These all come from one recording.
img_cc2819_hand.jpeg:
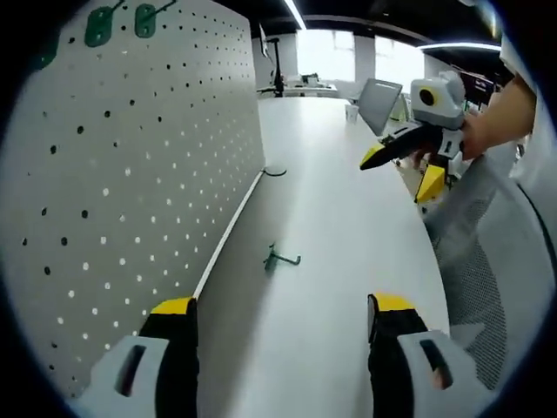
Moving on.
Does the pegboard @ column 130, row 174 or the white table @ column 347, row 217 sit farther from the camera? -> white table
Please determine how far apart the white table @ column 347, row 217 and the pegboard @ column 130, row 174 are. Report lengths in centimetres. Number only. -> 30.9
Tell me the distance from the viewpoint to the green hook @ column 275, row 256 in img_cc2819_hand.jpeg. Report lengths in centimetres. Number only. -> 25.3
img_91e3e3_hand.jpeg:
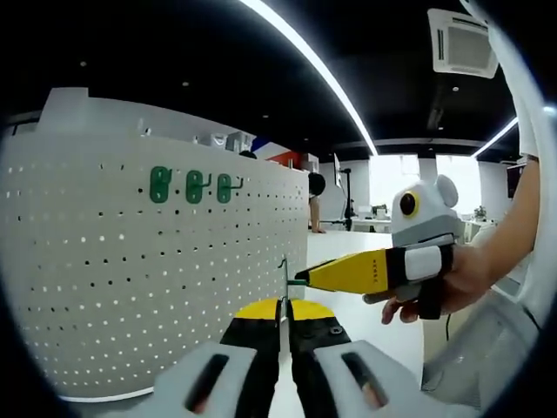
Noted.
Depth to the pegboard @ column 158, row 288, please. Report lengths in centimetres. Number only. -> 18.2
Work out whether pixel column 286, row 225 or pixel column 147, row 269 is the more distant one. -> pixel column 286, row 225
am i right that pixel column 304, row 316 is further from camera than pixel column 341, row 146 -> no
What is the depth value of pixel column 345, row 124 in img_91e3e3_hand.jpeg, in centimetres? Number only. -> 360.5
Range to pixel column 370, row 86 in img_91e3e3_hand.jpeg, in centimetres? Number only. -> 224.4
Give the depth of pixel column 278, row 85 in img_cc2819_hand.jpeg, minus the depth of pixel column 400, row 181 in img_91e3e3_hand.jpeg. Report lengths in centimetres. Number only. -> -276.1
